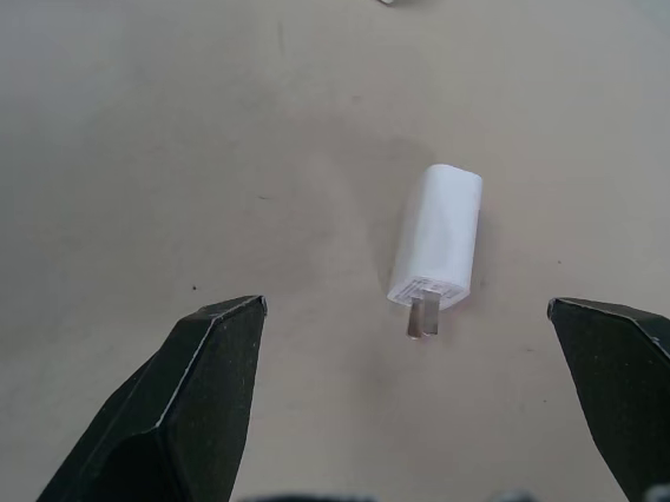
How much is the width of the white charger seen at (431, 278)?
Options: 4.8cm | 1.9cm | 1.2cm | 3.0cm

3.0cm

Estimate the actual length of the white charger seen at (431, 278).
Options: 6.9cm | 45.3cm | 24.2cm | 13.0cm

6.9cm

